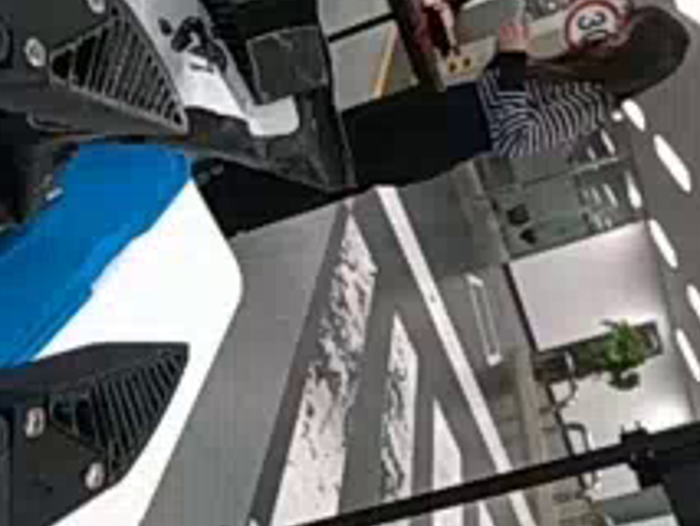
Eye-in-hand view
> Quick one: pixel column 294, row 488 or pixel column 672, row 281, which is farther out from the camera?
pixel column 672, row 281
> Pixel column 179, row 182 closer than 0.8 ft to the lens?
no
> Which one is deeper in the image, pixel column 8, row 340 or pixel column 175, row 491?
pixel column 175, row 491
> Which is closest to the camera between pixel column 346, row 465 and pixel column 622, row 179?
pixel column 346, row 465
> How far does pixel column 179, row 182 sit from pixel column 672, row 281, in feet? Round it. Leave out the unit.
22
> What's the length of the vector from pixel column 8, row 340 to pixel column 346, row 465, in feet? Round it. Leave out the unit.
9
